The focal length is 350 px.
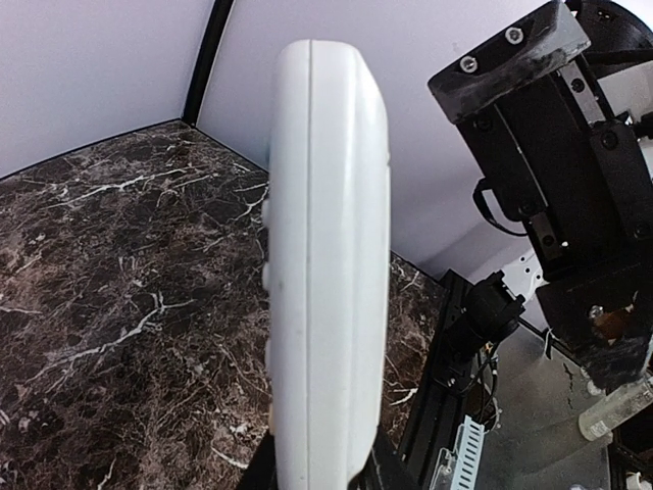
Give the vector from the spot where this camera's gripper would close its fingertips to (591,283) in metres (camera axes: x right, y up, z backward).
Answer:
(0.104, 0.040, -0.015)

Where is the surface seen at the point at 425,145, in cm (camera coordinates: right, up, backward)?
(20.5, 19.2, -62.5)

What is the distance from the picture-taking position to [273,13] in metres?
0.63

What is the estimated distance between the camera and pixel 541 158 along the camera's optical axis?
117mm

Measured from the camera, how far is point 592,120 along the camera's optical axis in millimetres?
101

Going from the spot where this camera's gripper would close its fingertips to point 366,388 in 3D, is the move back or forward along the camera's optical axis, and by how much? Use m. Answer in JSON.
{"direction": "back", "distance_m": 0.032}

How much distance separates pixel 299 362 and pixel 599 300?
12.6 cm

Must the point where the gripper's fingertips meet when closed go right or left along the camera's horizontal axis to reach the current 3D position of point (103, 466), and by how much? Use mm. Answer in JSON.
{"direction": "left", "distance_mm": 198}

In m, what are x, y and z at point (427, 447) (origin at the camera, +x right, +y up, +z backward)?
(0.137, -0.252, -0.376)

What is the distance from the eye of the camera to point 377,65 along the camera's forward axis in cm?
59.7

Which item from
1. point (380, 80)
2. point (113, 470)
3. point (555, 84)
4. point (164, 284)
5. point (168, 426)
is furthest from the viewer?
point (380, 80)

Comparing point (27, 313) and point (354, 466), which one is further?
point (27, 313)

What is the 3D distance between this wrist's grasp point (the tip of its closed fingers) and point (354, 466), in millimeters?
34

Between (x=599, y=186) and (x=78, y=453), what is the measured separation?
41.4 cm

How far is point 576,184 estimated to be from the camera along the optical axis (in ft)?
0.37

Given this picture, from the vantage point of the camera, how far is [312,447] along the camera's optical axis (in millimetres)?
55

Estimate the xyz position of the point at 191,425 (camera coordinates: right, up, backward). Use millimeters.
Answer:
(-126, -177, -302)

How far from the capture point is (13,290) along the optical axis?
30.4 cm

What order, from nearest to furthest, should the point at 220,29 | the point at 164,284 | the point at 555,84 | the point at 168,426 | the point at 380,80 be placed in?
the point at 555,84 → the point at 168,426 → the point at 164,284 → the point at 380,80 → the point at 220,29

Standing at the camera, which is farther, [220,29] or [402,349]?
[220,29]

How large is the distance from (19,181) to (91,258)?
225mm

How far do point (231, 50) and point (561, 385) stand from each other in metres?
1.03

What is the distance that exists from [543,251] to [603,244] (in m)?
0.03

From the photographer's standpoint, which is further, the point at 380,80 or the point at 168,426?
the point at 380,80

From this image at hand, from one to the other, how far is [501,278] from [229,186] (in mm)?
485

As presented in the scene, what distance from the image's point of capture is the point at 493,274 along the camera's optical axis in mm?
450

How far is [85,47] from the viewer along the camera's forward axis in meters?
0.44
